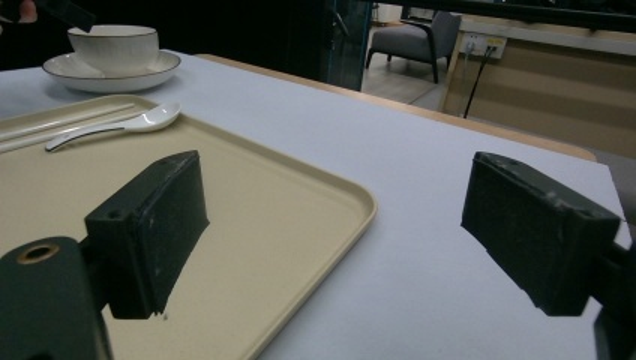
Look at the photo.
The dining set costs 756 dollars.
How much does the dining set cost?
The dining set costs 756 dollars.
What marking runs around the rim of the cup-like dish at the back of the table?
A thin dark line
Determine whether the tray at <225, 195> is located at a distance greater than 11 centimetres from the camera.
yes
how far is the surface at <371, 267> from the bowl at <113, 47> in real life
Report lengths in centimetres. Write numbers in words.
forty-five centimetres
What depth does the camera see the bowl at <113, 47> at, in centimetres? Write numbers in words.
forty-four centimetres
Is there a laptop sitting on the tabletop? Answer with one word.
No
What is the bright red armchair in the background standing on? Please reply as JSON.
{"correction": "The armchair is grey, not bright red", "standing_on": "the floor"}
